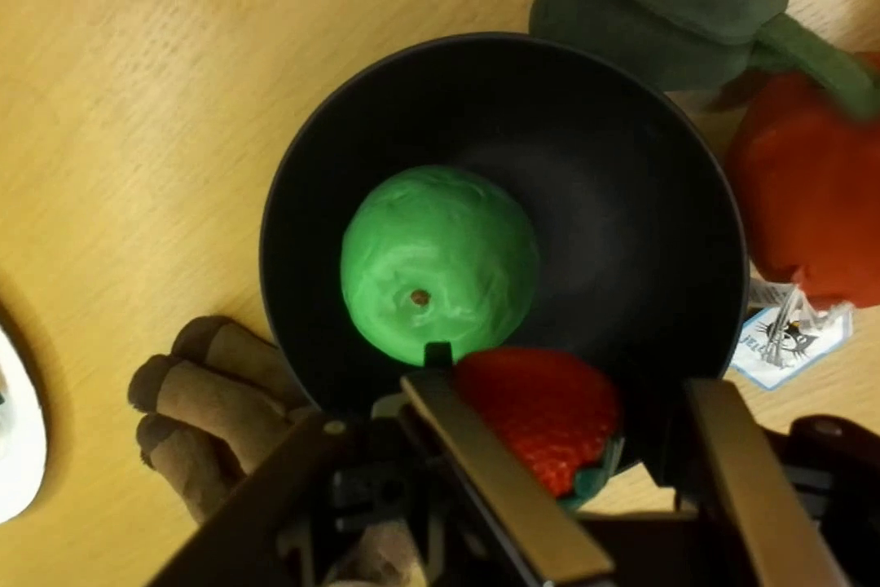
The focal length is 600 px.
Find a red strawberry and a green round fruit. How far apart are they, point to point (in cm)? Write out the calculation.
Red strawberry: pixel (543, 398), depth ≈ 13.6 cm
Green round fruit: pixel (437, 243), depth ≈ 20.6 cm
Difference in the image plane ≈ 4.7 cm
Depth difference = 20.6 − 13.6 = 7.0 cm
Total distance = √(difference in the image plane² + depth difference²) = √(4.7² + 7.0²) = 8.4 cm
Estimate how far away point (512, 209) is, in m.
0.224
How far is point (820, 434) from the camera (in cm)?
11.9
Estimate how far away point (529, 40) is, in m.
0.176
